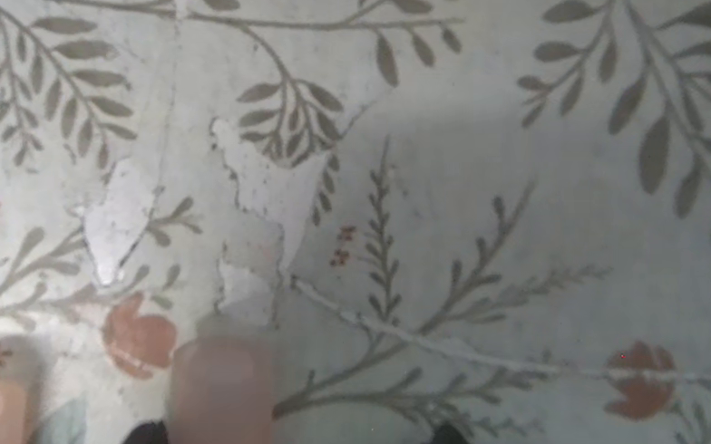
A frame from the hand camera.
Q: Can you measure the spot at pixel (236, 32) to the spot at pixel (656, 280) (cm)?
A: 7.6
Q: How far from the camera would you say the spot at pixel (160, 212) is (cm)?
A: 9.6
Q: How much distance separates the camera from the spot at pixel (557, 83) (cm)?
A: 9.6
